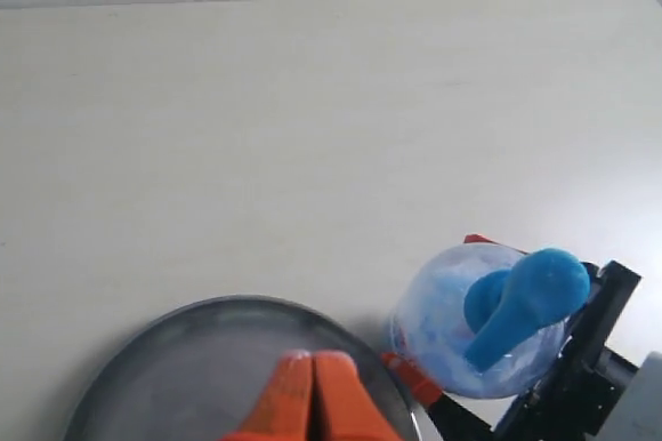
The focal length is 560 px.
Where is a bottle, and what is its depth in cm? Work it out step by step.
Pixel: (479, 319)
Endpoints: (423, 268), (558, 354)
Span in the image = √((558 - 423)² + (354 - 268)²) = 160 px
True span ≈ 8.4 cm
Depth = focal length · true span / span in the image = 560 · 8.4 / 160 = 29.4 cm
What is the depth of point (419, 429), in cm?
45.1
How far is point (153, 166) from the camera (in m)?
0.483
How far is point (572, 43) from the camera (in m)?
0.756
